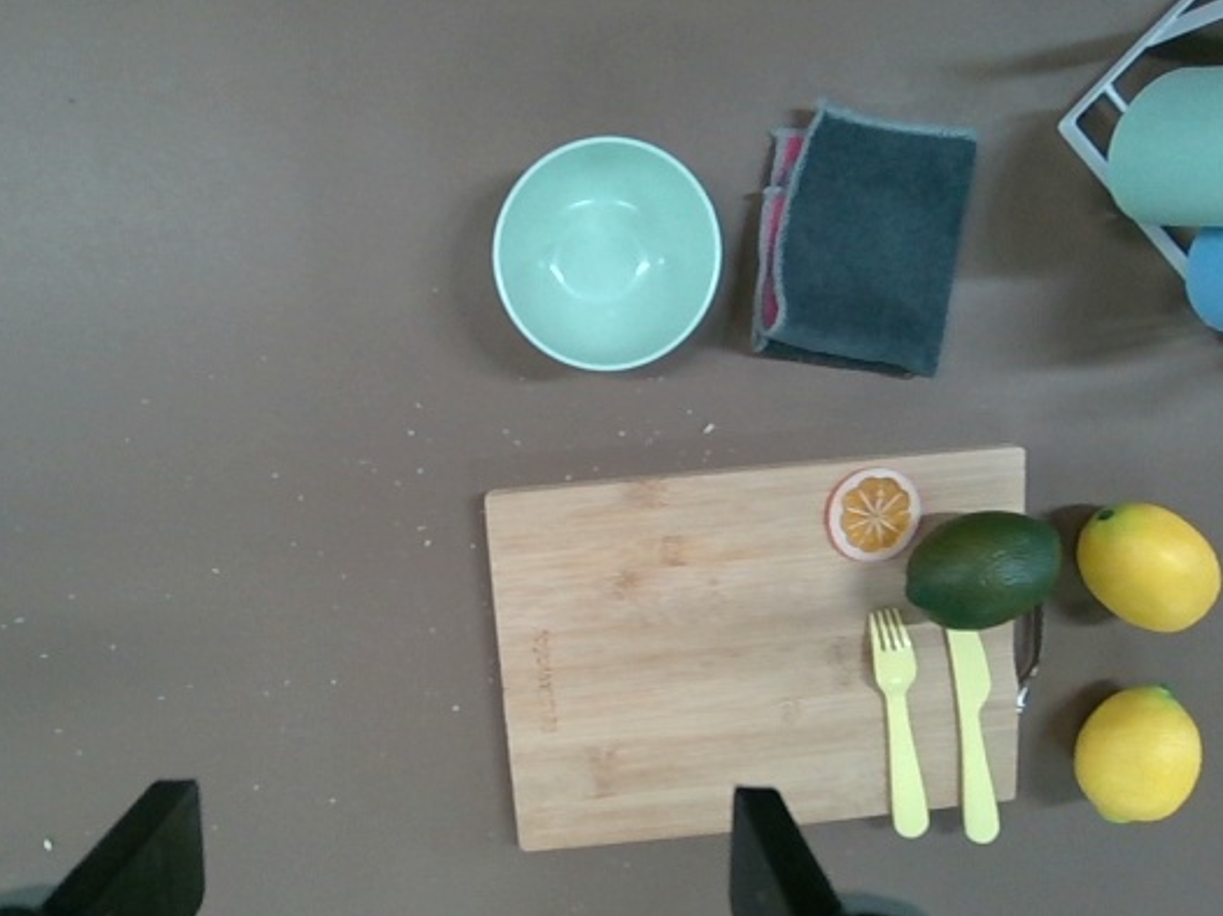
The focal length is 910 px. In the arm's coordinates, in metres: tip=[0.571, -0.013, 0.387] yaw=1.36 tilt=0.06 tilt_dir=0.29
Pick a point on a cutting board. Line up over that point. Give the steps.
Cutting board: at (681, 614)
Spot straight below the gripper: (492, 471)
Error right in the image ≈ 0.114 m
Error up in the image ≈ -0.089 m
Image right, in the arm's axes = (cos(yaw), sin(yaw)) = (cos(1.36), sin(1.36)) = (0.209, 0.978)
Image up, in the arm's axes = (-sin(yaw), cos(yaw)) = (-0.978, 0.209)
Move = error right · image right + error up · image up = 0.114 · (0.209, 0.978) + (-0.089) · (-0.978, 0.209) = (0.111, 0.093) m
New position = tip + move = (0.571, -0.013) + (0.111, 0.093) = (0.682, 0.080) m
Distance to move = √(0.111² + 0.093²) = 0.145 m
Already lined up (within 0.02 m)? 0.145 ≥ 0.02, so no
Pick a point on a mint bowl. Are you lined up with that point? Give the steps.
Mint bowl: at (609, 229)
Spot straight below the gripper: (492, 471)
Error right in the image ≈ 0.068 m
Error up in the image ≈ 0.140 m
Image right, in the arm's axes = (cos(yaw), sin(yaw)) = (cos(1.36), sin(1.36)) = (0.209, 0.978)
Image up, in the arm's axes = (-sin(yaw), cos(yaw)) = (-0.978, 0.209)
Move = error right · image right + error up · image up = 0.068 · (0.209, 0.978) + 0.140 · (-0.978, 0.209) = (-0.123, 0.096) m
New position = tip + move = (0.571, -0.013) + (-0.123, 0.096) = (0.448, 0.083) m
Distance to move = √((-0.123)² + 0.096²) = 0.156 m
Lined up (within 0.02 m)? 0.156 ≥ 0.02, so no
